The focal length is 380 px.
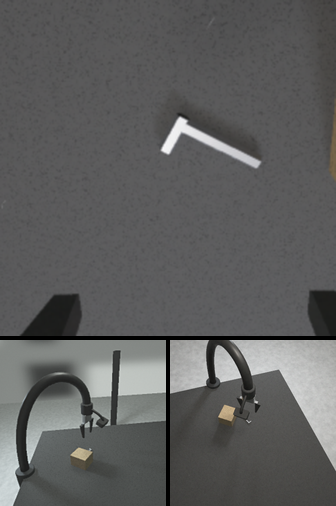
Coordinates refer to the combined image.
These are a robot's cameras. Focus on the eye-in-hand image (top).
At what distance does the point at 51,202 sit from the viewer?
0.238m

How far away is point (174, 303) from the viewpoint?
0.268 m

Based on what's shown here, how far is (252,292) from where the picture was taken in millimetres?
259

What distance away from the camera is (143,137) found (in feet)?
0.699

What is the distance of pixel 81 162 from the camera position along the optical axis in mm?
224

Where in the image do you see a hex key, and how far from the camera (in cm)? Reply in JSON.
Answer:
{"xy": [208, 138], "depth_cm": 20.2}

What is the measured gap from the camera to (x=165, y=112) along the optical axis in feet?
0.673
